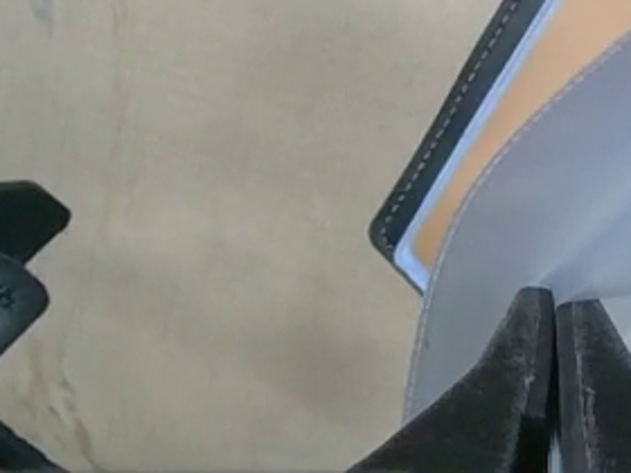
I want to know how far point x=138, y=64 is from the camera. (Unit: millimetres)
It's about 331 millimetres away.
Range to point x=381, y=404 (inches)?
Point x=381, y=404 sits about 10.6 inches away.
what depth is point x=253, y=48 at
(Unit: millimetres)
Roughly 285 millimetres.
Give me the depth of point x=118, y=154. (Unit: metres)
Depth: 0.349 metres.
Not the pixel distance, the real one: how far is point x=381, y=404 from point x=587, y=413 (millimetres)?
That's roughly 180 millimetres.
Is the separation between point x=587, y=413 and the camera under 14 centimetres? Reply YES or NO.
YES
